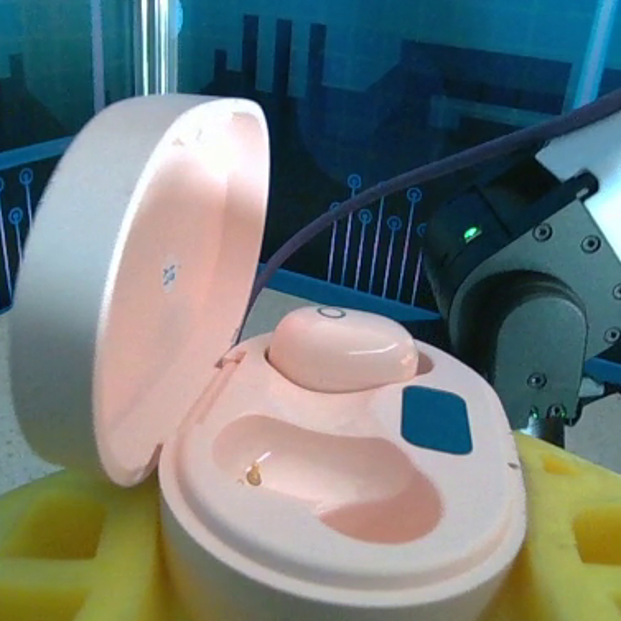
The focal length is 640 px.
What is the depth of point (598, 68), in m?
0.610
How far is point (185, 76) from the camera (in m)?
0.798
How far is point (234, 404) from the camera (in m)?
0.082
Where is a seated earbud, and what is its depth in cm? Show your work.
Location: (336, 351)
Opposite edges: (269, 350), (417, 350)
Apparent size = 417 - 269 = 148 px
Actual size ≈ 2.1 cm
Distance from the camera = focal length * actual size / apparent size = 640 * 2.1 / 148 = 9.1 cm
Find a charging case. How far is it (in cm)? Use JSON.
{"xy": [361, 513], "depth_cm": 7.0}
